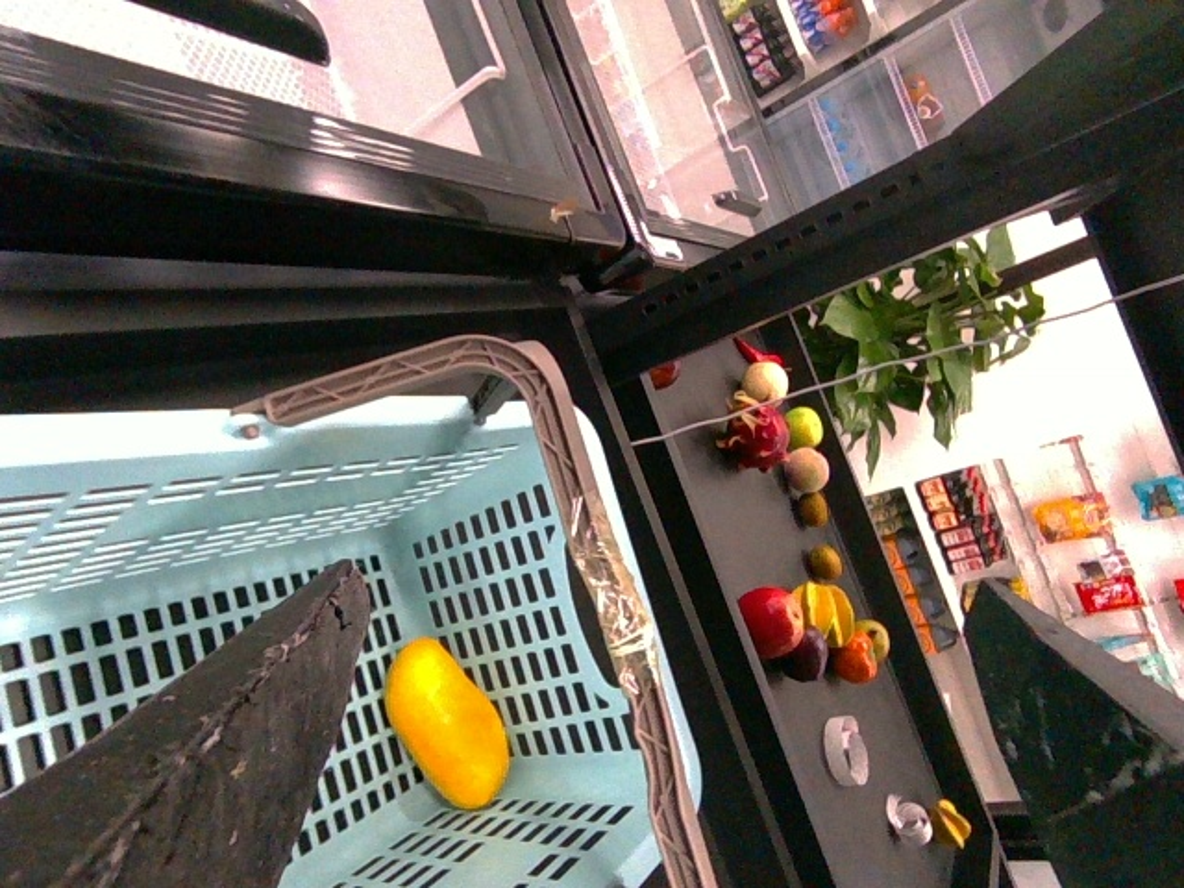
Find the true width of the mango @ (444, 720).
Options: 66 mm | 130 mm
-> 66 mm
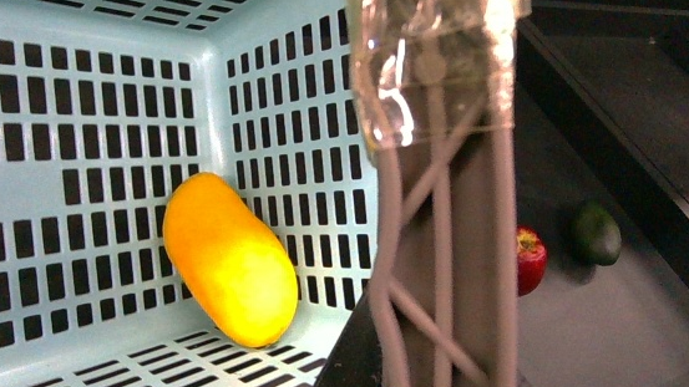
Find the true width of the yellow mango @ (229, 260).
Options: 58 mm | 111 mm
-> 58 mm
